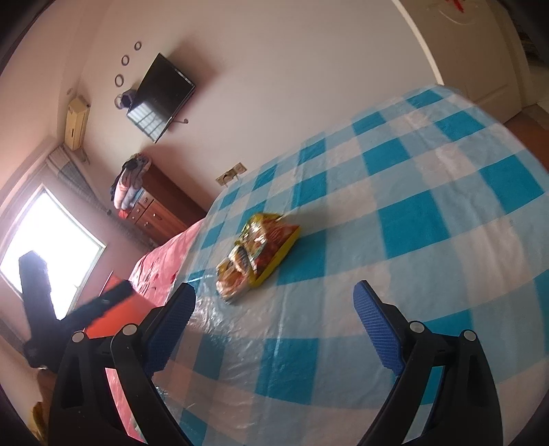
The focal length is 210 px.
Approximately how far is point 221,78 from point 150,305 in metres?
1.37

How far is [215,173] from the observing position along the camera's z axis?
1.81m

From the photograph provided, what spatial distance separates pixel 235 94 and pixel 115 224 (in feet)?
7.57

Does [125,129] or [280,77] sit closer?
[280,77]

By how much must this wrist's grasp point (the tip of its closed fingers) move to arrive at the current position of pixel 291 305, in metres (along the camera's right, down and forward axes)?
(0.013, 0.035, 0.056)

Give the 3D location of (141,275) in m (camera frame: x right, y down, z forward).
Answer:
(-0.878, 0.312, 1.142)

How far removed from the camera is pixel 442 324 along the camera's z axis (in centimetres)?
9.1

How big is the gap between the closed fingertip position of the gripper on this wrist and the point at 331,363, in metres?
0.07

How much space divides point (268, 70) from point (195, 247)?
1.17 meters

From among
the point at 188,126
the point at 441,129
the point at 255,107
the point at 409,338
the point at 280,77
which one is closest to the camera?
the point at 409,338

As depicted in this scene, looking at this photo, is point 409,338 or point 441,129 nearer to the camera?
point 409,338

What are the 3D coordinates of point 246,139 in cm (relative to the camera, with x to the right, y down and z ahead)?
(-22.3, -65.3, 147.9)

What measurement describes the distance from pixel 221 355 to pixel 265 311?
7.6 cm

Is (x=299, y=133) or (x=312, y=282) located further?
(x=299, y=133)

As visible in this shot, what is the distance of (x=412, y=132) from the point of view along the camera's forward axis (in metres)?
0.21

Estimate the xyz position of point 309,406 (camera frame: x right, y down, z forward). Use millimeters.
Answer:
(23, 129, 110)

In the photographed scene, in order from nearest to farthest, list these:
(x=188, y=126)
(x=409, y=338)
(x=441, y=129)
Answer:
(x=409, y=338)
(x=441, y=129)
(x=188, y=126)

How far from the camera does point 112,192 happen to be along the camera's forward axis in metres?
1.74

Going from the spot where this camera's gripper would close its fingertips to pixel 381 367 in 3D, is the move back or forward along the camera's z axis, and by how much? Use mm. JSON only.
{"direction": "back", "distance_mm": 28}

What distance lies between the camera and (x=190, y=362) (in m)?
0.22

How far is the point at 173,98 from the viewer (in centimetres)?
118.4

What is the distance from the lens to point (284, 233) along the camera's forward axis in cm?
22.7

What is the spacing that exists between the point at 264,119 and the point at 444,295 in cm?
146.0

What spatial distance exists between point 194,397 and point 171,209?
2035 millimetres

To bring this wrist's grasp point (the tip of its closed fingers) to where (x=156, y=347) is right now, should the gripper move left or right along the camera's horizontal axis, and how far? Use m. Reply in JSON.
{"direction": "left", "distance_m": 0.050}

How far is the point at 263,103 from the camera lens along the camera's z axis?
122.4 centimetres

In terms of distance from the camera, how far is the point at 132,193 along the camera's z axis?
169.6 cm
